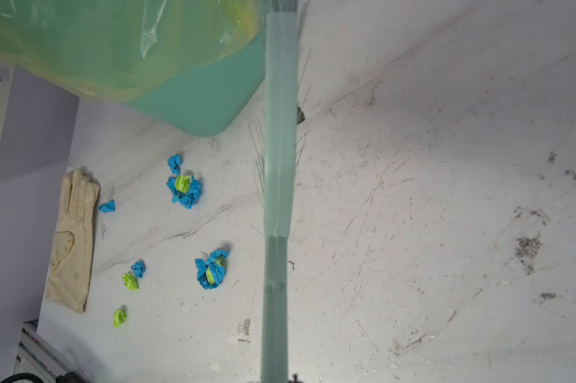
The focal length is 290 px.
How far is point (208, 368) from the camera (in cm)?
37.7
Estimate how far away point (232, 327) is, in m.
0.365
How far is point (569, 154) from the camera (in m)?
0.224
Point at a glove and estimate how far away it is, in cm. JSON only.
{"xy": [68, 280], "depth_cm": 55.9}
